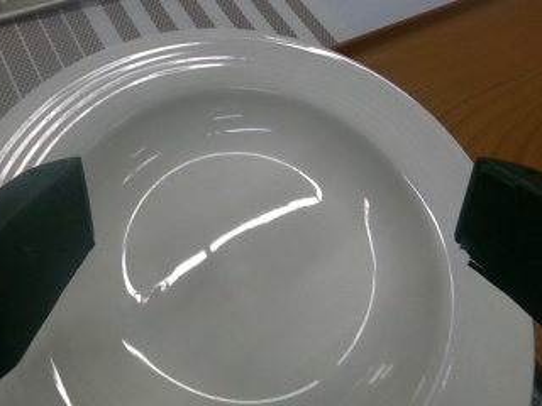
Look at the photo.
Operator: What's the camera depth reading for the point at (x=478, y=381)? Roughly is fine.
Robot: 0.13 m
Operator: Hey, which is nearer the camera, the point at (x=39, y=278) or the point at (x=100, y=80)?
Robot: the point at (x=39, y=278)
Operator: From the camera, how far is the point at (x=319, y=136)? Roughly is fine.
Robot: 0.18 m
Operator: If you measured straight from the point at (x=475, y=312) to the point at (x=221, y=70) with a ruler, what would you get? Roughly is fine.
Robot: 0.15 m
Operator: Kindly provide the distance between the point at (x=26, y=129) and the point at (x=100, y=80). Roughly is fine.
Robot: 0.04 m
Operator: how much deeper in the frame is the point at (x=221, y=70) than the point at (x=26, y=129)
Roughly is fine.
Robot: 0.04 m
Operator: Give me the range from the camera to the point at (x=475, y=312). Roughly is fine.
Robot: 0.15 m
